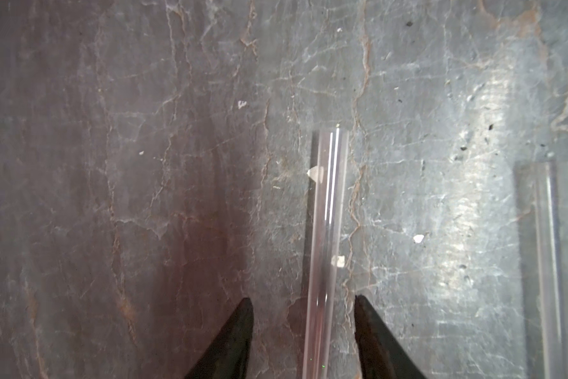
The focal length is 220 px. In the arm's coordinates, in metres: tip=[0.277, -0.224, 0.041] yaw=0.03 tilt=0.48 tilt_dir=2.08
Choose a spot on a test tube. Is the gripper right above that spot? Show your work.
Test tube: pixel (328, 173)
Going straight down, the gripper lands at: (317, 275)
Error right in the picture ~ 0.007 m
Error up in the picture ~ 0.056 m
Picture right, in the arm's axes = (cos(yaw), sin(yaw)) = (cos(0.03), sin(0.03)) = (1.000, 0.030)
Picture up, in the arm's axes = (-sin(yaw), cos(yaw)) = (-0.030, 1.000)
Move = error right * picture right + error up * picture up = 0.007 * (1.000, 0.030) + 0.056 * (-0.030, 1.000) = (0.005, 0.056) m
Target = tip + move = (0.277, -0.224) + (0.005, 0.056) = (0.282, -0.168) m
Distance to move = sqrt(0.005**2 + 0.056**2) = 0.056 m
Lined up (within 0.02 m)? 0.056 >= 0.02, so no
